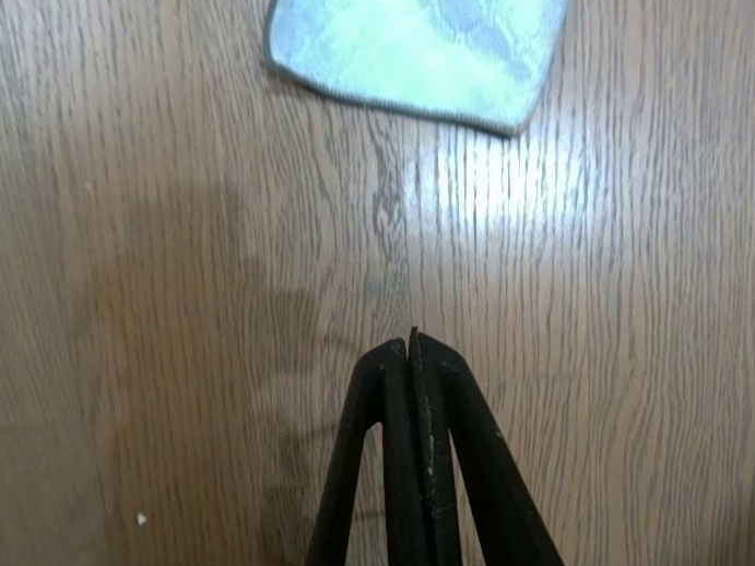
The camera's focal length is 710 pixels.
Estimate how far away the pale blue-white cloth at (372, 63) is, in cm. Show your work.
Physical span ≈ 17.6 cm
Edges: (273, 63), (549, 63)
Span in pixels = 549 - 273 = 276 px
Distance from the camera = focal length · physical span / span in pixels = 710 · 17.6 / 276 = 45.3 cm
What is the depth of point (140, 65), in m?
0.474
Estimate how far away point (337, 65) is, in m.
0.456
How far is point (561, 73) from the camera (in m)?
0.471
